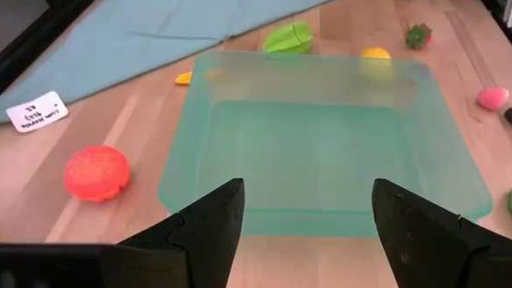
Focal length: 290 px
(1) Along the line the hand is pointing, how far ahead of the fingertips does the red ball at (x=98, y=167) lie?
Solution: About 0.128 meters.
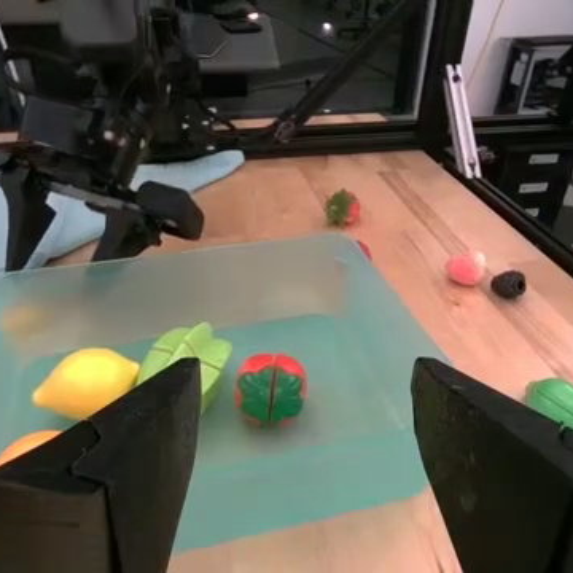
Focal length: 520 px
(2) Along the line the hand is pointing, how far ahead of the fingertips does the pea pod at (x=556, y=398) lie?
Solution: About 0.166 meters.
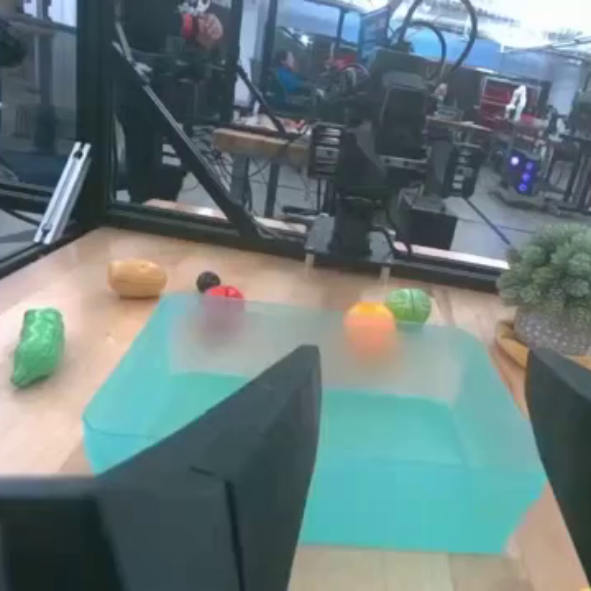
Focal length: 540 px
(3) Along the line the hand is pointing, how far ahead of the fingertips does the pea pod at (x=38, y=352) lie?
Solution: About 0.250 meters.
